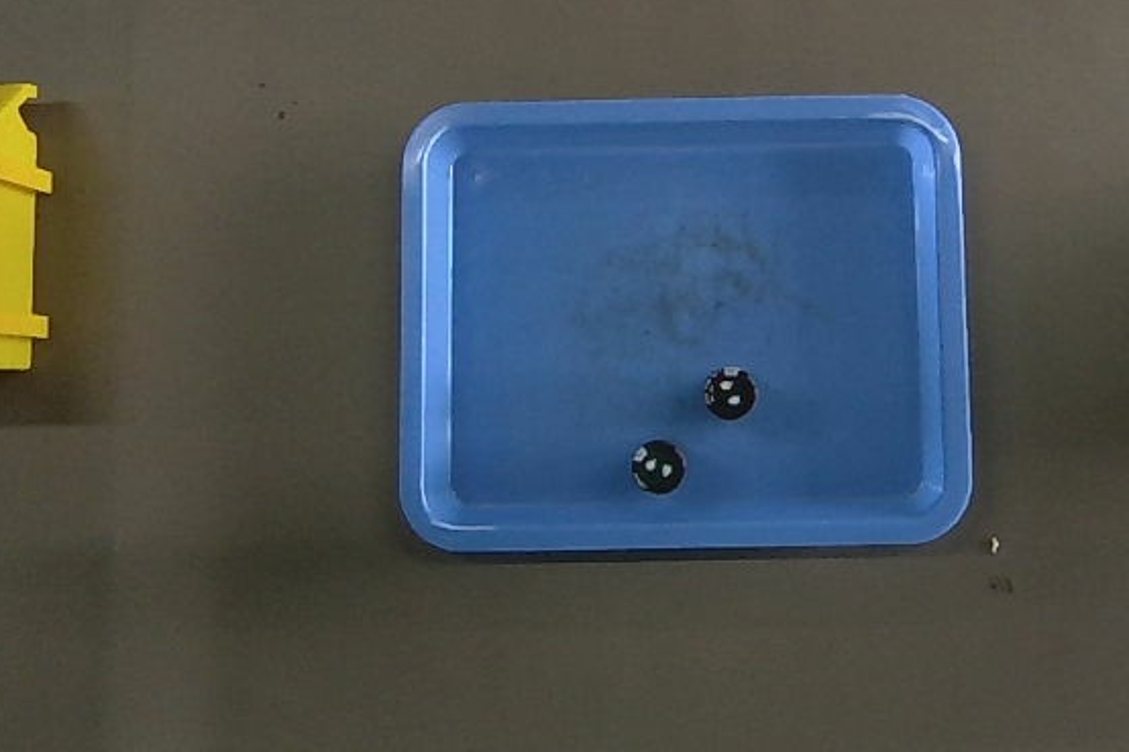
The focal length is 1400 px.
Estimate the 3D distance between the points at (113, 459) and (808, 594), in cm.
42.6
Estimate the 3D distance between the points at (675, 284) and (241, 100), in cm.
29.4
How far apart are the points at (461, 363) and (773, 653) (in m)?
0.253
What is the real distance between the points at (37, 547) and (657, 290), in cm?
39.8
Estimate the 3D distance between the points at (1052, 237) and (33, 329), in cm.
60.8
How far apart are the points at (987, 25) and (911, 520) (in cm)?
30.9
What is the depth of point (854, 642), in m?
0.833
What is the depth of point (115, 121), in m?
0.859
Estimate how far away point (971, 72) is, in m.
0.871
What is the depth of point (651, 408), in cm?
84.3
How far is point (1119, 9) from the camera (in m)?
0.876
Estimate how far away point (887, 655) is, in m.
0.831
